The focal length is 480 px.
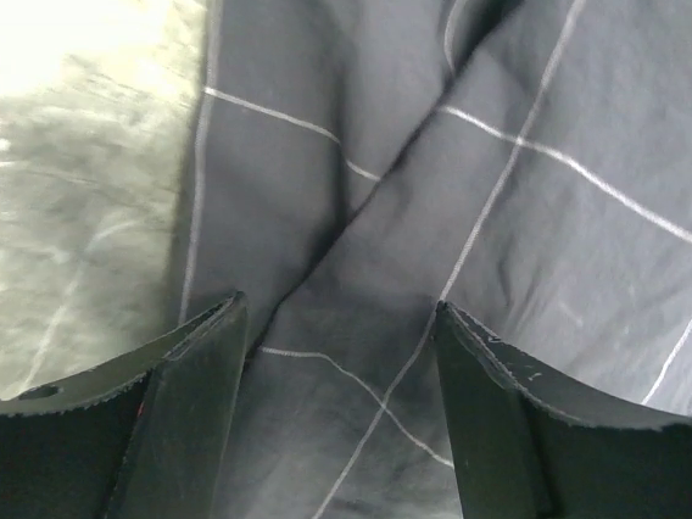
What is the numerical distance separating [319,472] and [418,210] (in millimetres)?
94

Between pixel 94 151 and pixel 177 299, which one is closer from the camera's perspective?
pixel 94 151

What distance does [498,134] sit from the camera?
145 mm

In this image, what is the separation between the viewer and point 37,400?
0.072 m

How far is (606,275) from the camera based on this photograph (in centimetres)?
15.2

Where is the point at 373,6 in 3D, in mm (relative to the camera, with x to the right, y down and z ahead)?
(8, -74, 138)

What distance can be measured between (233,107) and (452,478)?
0.144 m

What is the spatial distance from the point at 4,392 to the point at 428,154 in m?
0.138

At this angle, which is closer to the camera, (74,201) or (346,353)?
(74,201)

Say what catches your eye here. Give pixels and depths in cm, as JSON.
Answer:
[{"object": "cloth", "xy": [338, 311], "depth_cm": 15.3}]

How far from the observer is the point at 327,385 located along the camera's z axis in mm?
158

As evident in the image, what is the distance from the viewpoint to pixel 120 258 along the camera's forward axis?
0.456ft

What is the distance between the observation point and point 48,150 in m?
0.121

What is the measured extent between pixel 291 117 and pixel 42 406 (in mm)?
106

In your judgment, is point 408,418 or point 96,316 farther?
point 408,418

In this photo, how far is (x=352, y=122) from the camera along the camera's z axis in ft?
0.476

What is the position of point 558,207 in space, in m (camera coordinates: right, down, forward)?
(0.066, -0.016, 0.145)

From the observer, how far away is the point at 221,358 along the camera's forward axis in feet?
0.404
